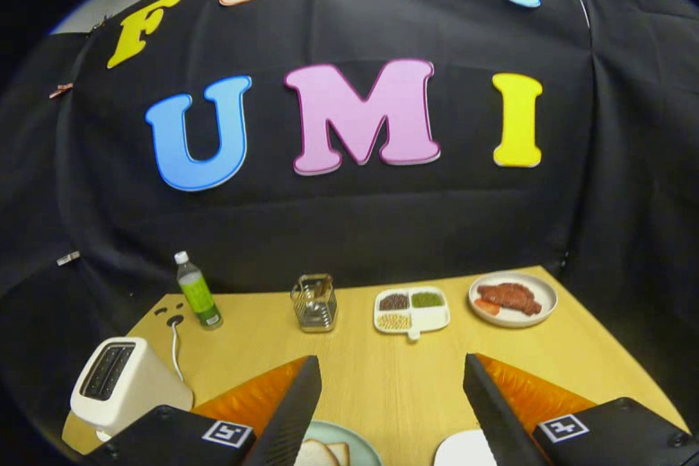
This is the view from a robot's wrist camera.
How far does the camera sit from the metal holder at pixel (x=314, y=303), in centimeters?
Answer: 58.1
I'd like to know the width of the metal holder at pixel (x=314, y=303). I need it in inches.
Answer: 3.6
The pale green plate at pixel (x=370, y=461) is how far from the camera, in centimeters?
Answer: 28.0
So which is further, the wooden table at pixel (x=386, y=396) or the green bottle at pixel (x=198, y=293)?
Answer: green bottle
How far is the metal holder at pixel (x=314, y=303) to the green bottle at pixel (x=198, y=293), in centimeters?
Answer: 28.2
